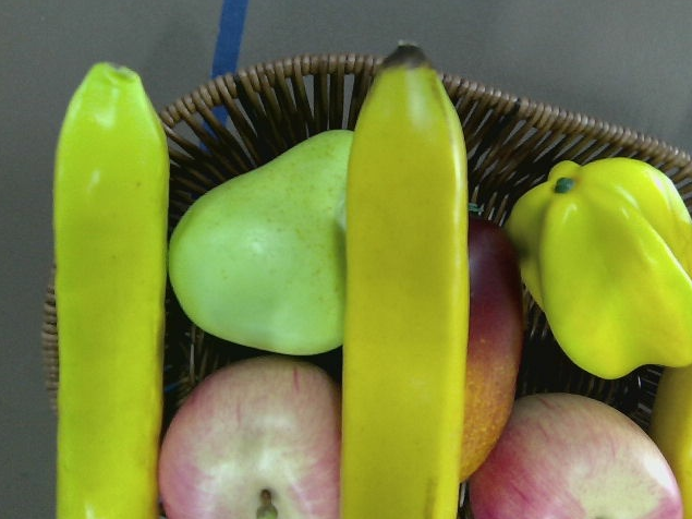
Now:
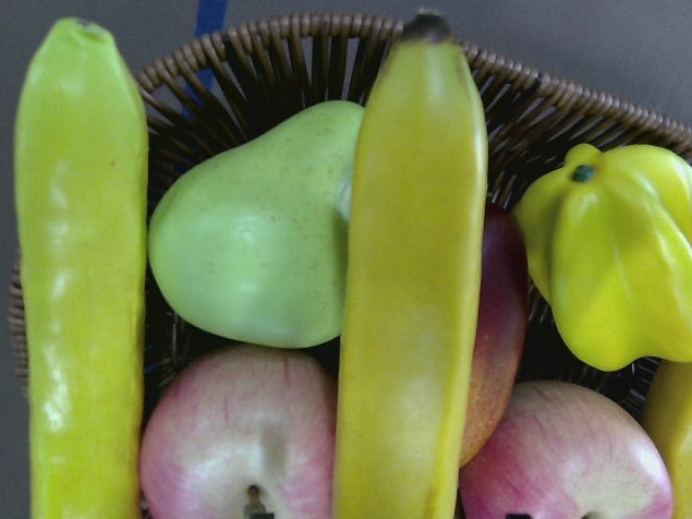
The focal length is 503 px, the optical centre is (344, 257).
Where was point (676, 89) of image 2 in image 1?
[656, 112]
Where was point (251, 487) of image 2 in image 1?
[263, 491]
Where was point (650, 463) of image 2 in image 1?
[654, 466]
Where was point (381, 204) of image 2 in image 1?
[372, 208]
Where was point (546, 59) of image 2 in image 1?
[529, 88]
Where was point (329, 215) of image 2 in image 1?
[330, 227]
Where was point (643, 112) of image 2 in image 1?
[618, 130]
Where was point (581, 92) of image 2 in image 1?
[558, 113]
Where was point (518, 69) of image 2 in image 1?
[497, 95]
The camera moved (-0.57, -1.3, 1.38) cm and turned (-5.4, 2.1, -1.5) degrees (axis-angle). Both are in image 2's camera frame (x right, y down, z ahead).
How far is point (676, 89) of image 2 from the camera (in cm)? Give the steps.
In image 1: (656, 112)
Lens distortion: small
Corrected for the turn = (656, 112) rotated by (5.4, -2.1, 1.5) degrees = (645, 71)
Parallax in x = 645 - 676 = -31 px
Pixels from centre = 645 - 344 = 301 px
Depth = (focal length * move right - pixels from centre * move ahead) / parallax = (503 * (-0.57) - 301 * 1.38) / (-31) = (-286.71 - 415.38) / (-31) = -702.09 / (-31) = 22.6 cm
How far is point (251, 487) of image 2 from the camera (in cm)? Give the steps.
In image 1: (263, 491)
Lens distortion: small
Corrected for the turn = (263, 491) rotated by (5.4, -2.1, 1.5) degrees = (242, 435)
Parallax in y = 435 - 487 = -52 px
Pixels from centre = 435 - 257 = 178 px
Depth = (focal length * move down - pixels from centre * move ahead) / parallax = (503 * (-1.3) - 178 * 1.38) / (-52) = (-653.9 - 245.64) / (-52) = -899.54 / (-52) = 17.3 cm
